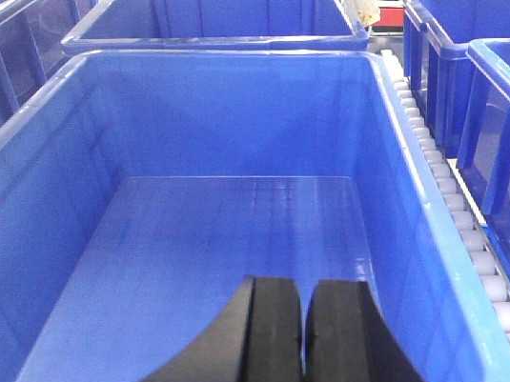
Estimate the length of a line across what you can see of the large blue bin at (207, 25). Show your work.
Physical span ≈ 34.0 cm
Opposite edges: (74, 27), (360, 23)
Span in pixels = √((360 − 74)² + (27 − 23)²) = 286 px
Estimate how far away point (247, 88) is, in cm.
51.5
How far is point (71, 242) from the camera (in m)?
0.450
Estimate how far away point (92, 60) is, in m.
0.487
